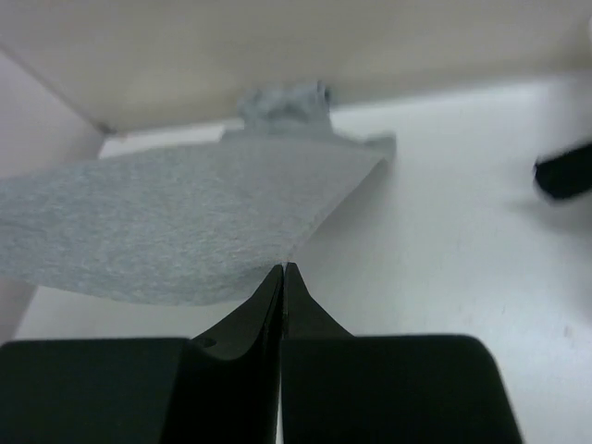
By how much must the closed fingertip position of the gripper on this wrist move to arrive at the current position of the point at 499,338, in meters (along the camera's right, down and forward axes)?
(0.224, 0.103, 0.242)

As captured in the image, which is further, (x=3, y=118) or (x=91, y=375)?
(x=3, y=118)

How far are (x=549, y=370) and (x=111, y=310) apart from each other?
0.617 meters

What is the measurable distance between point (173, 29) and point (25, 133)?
426 mm

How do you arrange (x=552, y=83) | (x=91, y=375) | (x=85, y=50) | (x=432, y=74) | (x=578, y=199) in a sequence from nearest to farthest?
(x=91, y=375) < (x=578, y=199) < (x=552, y=83) < (x=432, y=74) < (x=85, y=50)

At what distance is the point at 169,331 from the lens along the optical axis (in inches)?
21.46

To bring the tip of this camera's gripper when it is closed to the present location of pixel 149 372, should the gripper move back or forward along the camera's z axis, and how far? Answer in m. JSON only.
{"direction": "back", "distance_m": 0.117}

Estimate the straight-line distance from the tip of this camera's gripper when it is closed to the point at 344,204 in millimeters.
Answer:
392

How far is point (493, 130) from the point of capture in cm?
49.6

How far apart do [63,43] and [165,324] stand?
1.815 feet

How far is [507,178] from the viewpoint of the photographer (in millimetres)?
462

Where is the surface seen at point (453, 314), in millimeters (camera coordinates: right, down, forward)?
(180, 102, 417)

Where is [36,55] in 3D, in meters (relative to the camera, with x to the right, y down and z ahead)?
(-0.519, -0.337, 0.715)

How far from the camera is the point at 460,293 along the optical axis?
0.424 meters

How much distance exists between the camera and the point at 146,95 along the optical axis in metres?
0.764

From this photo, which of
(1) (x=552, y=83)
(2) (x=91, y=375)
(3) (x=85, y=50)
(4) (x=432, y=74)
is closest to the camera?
(2) (x=91, y=375)

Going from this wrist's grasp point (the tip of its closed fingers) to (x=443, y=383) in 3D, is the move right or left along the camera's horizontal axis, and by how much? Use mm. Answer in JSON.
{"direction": "right", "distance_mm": 17}

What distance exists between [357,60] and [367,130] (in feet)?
0.369

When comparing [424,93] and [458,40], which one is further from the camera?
[424,93]

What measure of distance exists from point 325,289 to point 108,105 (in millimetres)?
678

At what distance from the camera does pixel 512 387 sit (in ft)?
1.210

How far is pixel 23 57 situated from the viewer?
0.729 meters

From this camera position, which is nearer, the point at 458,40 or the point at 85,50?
the point at 458,40

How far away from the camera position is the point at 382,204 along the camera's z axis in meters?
0.508

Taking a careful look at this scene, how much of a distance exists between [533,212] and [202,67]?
57.3cm

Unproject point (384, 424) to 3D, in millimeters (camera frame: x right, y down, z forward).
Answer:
(7, 16, 29)

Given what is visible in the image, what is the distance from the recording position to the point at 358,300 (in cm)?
46.4
